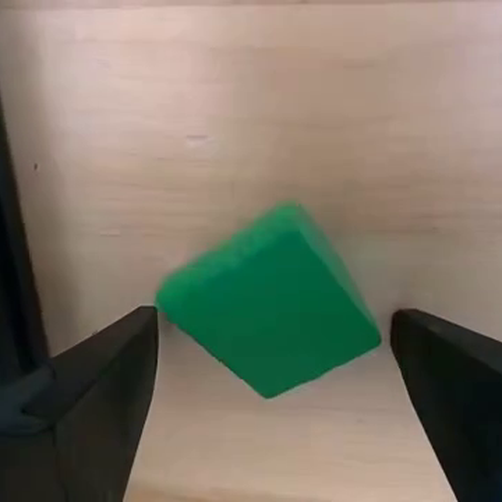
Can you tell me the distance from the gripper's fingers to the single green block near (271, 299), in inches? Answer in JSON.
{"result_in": 1.0}

